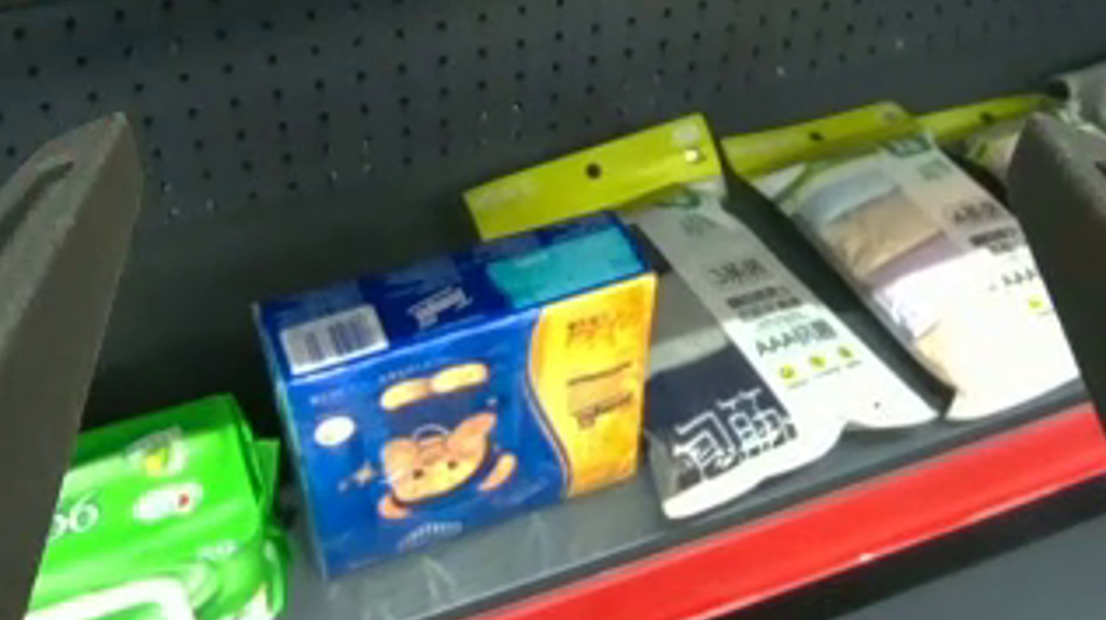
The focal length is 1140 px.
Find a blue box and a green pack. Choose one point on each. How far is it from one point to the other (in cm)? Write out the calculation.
Blue box: pixel (453, 362), depth ≈ 46.2 cm
Green pack: pixel (166, 548), depth ≈ 44.4 cm
Gap across the image ≈ 13.2 cm
Depth gap = 46.2 - 44.4 = 1.8 cm
Straight-line distance = √(gap across the image² + depth gap²) = √(13.2² + 1.8²) = 13.3 cm
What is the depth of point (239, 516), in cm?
44.8
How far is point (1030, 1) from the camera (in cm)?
77.4
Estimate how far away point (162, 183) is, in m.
0.607
